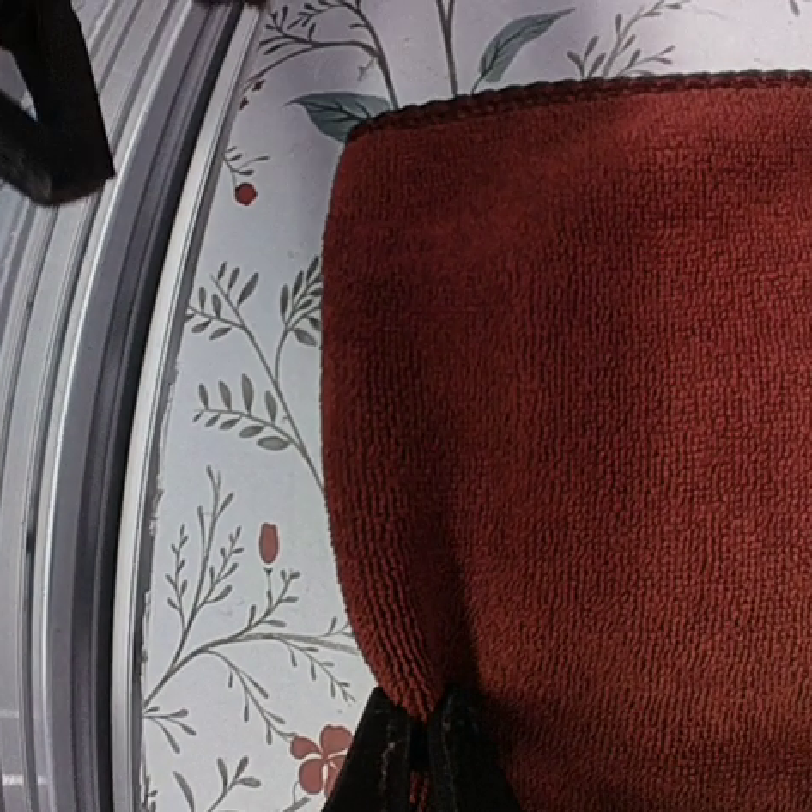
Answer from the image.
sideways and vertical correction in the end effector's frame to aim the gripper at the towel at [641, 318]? 36mm to the right, 62mm up.
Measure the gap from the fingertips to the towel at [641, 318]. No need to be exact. 76mm.
